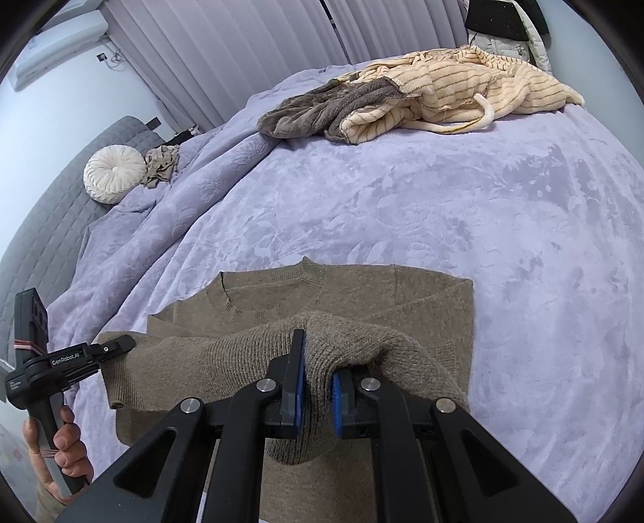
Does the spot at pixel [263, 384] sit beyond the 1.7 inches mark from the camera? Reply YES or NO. YES
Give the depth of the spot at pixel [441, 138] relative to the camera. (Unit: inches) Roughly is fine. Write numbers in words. thirteen inches
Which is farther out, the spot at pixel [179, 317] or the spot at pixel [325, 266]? the spot at pixel [179, 317]
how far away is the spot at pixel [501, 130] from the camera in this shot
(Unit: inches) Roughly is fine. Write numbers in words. eleven inches
